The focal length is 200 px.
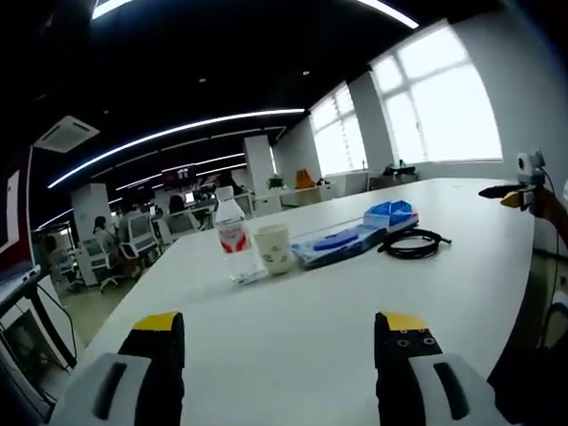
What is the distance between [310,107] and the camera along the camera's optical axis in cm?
455.7

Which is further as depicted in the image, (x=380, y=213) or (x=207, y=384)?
(x=380, y=213)

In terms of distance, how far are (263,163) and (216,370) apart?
5.40m

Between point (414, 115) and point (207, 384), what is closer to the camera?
point (207, 384)

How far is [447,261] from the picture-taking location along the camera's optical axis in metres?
0.26

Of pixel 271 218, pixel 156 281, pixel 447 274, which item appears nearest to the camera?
pixel 447 274

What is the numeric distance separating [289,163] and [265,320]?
573.0 centimetres

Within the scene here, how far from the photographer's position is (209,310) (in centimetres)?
28.0

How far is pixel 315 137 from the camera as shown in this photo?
473.1 cm

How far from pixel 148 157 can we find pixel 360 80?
16.828 feet

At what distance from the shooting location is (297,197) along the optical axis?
3.58 meters

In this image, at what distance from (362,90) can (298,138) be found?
2.80 metres

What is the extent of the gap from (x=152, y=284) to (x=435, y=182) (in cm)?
175.1

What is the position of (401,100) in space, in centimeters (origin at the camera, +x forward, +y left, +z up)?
(223.6, -168.3, 164.4)

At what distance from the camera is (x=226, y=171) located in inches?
206.09

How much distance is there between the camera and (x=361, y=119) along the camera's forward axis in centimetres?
305.0

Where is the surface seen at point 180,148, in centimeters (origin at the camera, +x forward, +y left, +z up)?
(466.5, 273.1, 172.4)

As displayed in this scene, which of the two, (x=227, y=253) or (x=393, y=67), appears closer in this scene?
(x=227, y=253)

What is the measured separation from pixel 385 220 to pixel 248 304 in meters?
0.36

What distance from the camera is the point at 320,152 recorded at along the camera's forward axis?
15.233ft

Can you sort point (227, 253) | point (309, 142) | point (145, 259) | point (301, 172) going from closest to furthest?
point (227, 253), point (145, 259), point (301, 172), point (309, 142)

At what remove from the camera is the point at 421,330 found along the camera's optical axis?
2.72 inches

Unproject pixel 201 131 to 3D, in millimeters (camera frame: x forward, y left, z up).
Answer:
(4406, 2026, 2023)
